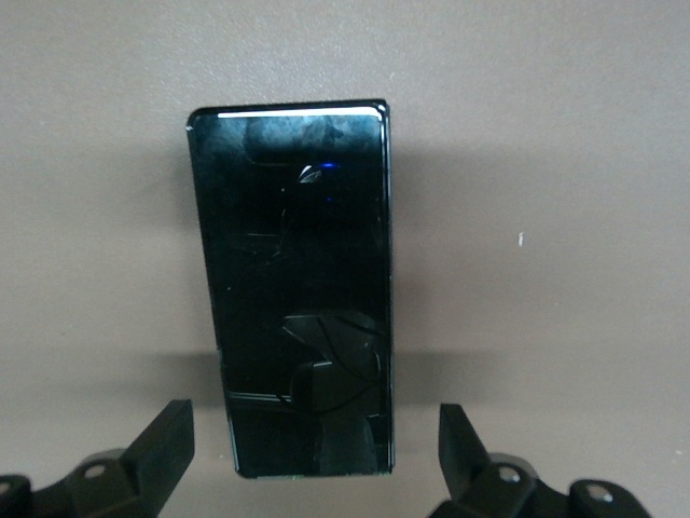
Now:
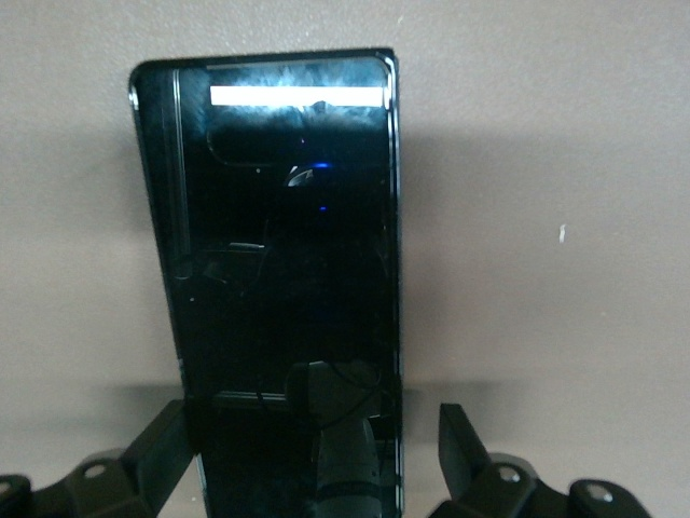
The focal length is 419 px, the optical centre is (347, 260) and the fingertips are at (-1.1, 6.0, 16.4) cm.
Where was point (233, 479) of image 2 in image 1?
[257, 436]
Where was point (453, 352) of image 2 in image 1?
[435, 329]
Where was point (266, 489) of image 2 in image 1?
[284, 444]
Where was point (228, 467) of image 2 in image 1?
[253, 425]
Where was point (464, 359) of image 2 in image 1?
[444, 336]
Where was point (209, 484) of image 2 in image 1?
[237, 440]
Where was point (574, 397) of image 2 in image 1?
[535, 369]
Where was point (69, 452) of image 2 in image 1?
[109, 409]
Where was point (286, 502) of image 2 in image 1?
[297, 453]
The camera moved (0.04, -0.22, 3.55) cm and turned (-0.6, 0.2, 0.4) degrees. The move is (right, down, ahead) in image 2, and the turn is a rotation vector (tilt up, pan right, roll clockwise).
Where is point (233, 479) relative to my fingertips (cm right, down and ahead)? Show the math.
Match in image 1: (257, 436)
Lens distortion: small
Without the rotation = (257, 436) rotated by (0.6, -0.2, -0.4) degrees = (257, 432)
Disparity in y = 432 - 479 = -47 px
Pixels from centre = 432 - 260 = 172 px
Depth = (focal length * move down - pixels from centre * move ahead) / disparity = (419 * (-0.22) - 172 * 3.55) / (-47) = (-92.18 - 610.6) / (-47) = -702.78 / (-47) = 15.0 cm
Right of the camera = (x - centre x) * depth / focal length = (233 - 347) * 15.0 / 419 = -4.1 cm
Down from the camera = (y - centre y) * depth / focal length = (479 - 260) * 15.0 / 419 = 7.8 cm
From the fingertips = (right, down, depth) - fingertips = (-4.1, 7.8, 15.0) - (-1.1, 6.0, 16.4) = (-3.0, 1.8, -1.4) cm
Between the fingers? maybe
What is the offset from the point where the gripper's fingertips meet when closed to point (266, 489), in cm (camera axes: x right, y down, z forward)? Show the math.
Match in image 1: (284, 444)
Lens distortion: small
Without the rotation = (284, 444) rotated by (0.6, -0.2, -0.4) degrees = (284, 439)
Disparity in y = 439 - 489 = -50 px
Pixels from centre = 439 - 260 = 179 px
Depth = (focal length * move down - pixels from centre * move ahead) / disparity = (419 * (-0.22) - 179 * 3.55) / (-50) = (-92.18 - 635.45) / (-50) = -727.63 / (-50) = 14.6 cm
Right of the camera = (x - centre x) * depth / focal length = (266 - 347) * 14.6 / 419 = -2.8 cm
Down from the camera = (y - centre y) * depth / focal length = (489 - 260) * 14.6 / 419 = 8.0 cm
From the fingertips = (right, down, depth) - fingertips = (-2.8, 8.0, 14.6) - (-1.1, 6.0, 16.4) = (-1.7, 2.0, -1.8) cm
Between the fingers? maybe
